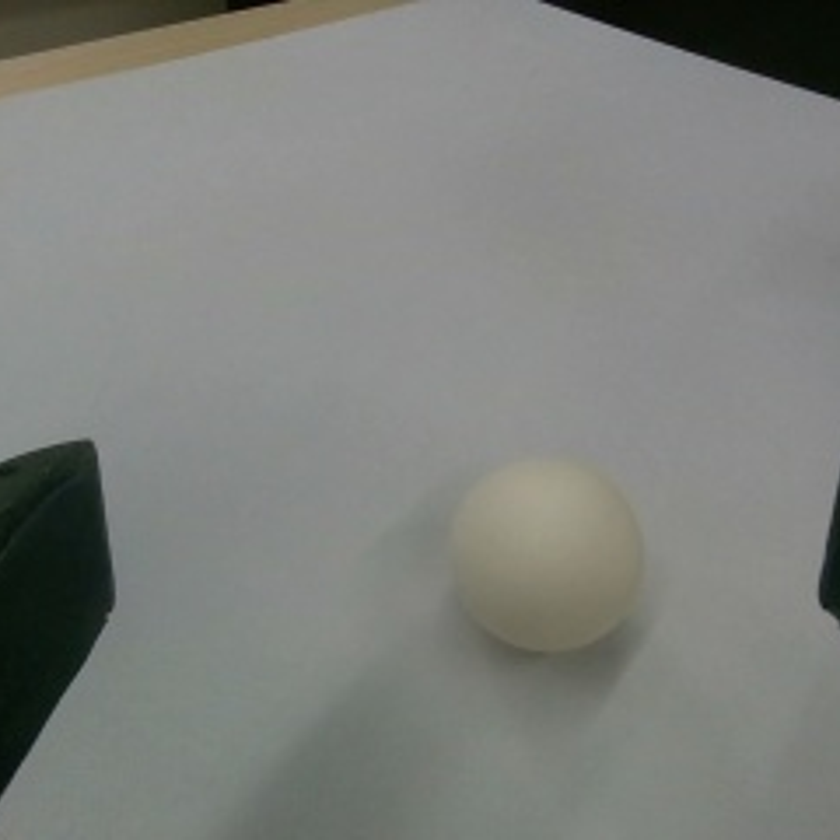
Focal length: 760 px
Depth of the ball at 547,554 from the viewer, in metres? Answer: about 0.139 metres
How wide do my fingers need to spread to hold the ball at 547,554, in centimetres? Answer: about 3.7 centimetres
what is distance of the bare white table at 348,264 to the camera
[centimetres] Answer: about 26.2 centimetres
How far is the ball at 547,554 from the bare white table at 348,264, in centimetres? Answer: about 15.2 centimetres
